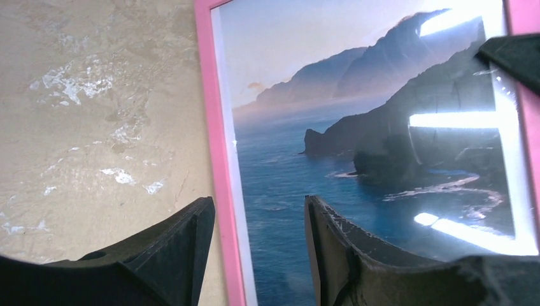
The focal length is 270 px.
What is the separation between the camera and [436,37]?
26.1cm

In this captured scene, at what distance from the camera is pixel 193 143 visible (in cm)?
35.6

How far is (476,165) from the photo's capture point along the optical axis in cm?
24.1

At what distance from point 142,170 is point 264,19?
239 mm

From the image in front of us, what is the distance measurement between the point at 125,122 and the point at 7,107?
0.11 metres

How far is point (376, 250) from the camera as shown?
7.6cm

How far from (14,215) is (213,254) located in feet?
0.71

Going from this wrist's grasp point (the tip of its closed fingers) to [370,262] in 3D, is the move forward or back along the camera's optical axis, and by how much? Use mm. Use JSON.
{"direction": "back", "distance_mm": 86}

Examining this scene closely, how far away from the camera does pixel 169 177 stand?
1.123 ft

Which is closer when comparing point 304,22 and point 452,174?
point 452,174

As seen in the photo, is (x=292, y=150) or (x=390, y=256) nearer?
(x=390, y=256)

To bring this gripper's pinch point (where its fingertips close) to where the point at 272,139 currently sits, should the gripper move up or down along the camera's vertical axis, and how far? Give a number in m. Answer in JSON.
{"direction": "up", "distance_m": 0.045}

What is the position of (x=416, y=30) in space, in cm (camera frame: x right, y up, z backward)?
(14.1, 12.4, -26.9)

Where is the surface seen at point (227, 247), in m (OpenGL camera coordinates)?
(-0.059, -0.115, -0.345)

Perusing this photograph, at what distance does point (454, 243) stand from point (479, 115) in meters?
0.12

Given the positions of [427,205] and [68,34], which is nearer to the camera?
[427,205]

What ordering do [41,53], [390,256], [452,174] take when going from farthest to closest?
1. [41,53]
2. [452,174]
3. [390,256]

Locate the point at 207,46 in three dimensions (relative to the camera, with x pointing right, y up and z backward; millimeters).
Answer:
(-90, 147, -367)

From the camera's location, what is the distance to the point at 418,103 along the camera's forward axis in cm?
26.6

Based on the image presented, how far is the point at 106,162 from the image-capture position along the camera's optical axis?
319mm

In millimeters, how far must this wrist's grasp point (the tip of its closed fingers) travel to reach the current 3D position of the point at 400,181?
178

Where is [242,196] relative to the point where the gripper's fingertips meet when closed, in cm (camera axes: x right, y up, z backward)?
(-3.1, -2.5, -19.5)

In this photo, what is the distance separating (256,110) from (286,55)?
0.244 feet

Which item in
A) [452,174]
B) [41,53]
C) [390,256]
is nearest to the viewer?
[390,256]

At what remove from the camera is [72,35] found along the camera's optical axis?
0.32 m

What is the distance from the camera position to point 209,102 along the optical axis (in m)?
0.36

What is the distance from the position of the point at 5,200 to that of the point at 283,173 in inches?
11.68
